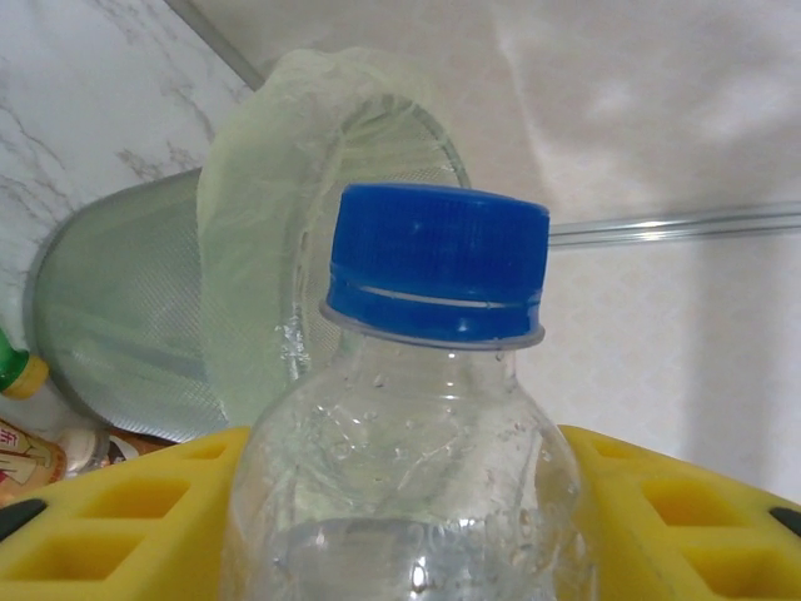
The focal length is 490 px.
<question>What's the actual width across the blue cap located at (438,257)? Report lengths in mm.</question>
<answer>25 mm</answer>
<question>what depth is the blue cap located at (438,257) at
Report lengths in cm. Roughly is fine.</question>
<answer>8 cm</answer>
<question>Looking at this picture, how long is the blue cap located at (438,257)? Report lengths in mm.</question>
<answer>36 mm</answer>
